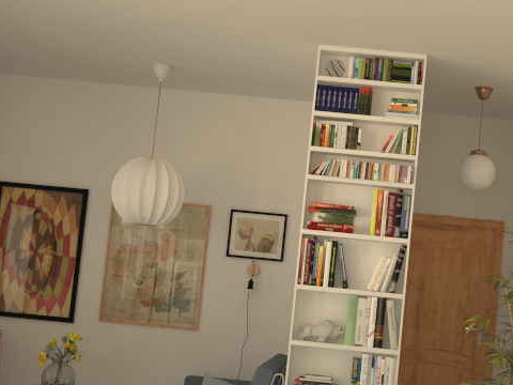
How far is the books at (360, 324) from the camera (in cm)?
616.3
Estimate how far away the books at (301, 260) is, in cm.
620.7
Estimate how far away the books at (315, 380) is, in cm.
613.7
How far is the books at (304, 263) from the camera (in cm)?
620.1
